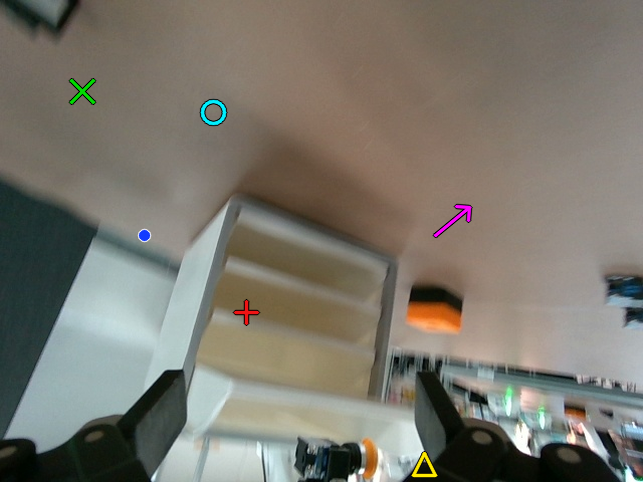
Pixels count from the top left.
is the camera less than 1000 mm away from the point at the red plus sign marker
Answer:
Yes.
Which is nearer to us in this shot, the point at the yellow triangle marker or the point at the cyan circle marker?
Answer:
It looks like the point at the yellow triangle marker is nearer.
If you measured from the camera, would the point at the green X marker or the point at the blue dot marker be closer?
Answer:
The point at the green X marker is closer to the camera.
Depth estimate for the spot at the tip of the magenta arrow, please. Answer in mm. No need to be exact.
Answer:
The camera is 420 mm from the spot at the tip of the magenta arrow.
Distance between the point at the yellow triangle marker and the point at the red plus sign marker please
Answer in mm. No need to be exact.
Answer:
About 441 mm, straight-line.
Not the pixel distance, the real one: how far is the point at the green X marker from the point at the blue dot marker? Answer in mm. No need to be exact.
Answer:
About 474 mm.
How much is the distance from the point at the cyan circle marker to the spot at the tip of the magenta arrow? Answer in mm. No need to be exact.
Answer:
approx 279 mm
